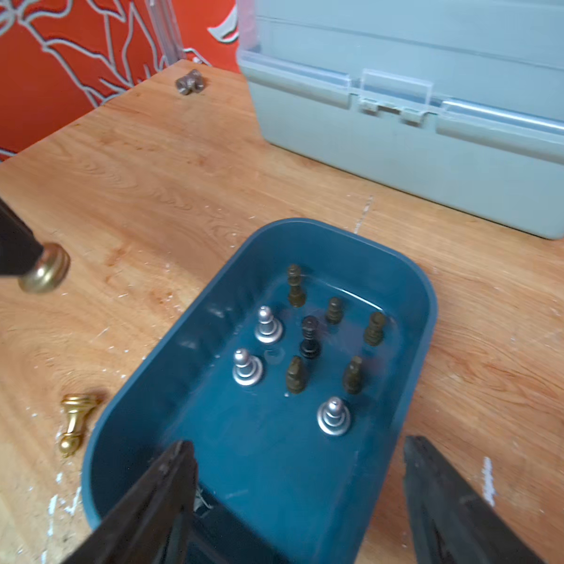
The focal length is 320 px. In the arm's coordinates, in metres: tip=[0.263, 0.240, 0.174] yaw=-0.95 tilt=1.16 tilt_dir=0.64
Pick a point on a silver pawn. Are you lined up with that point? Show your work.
Silver pawn: pixel (247, 365)
Where the gripper would land if it went straight down: (312, 511)
Gap right in the image ≈ -0.050 m
Gap up in the image ≈ 0.088 m
Image right, in the arm's axes = (cos(yaw), sin(yaw)) = (cos(-0.95), sin(-0.95)) = (0.582, -0.813)
Image up, in the arm's axes = (-sin(yaw), cos(yaw)) = (0.813, 0.582)
Move = gap right × image right + gap up × image up = -0.050 × (0.582, -0.813) + 0.088 × (0.813, 0.582) = (0.042, 0.092) m
New position = tip + move = (0.263, 0.240) + (0.042, 0.092) = (0.305, 0.332) m
Length of the move = √(0.042² + 0.092²) = 0.101 m
Lined up (within 0.02 m)? 0.101 ≥ 0.02, so no
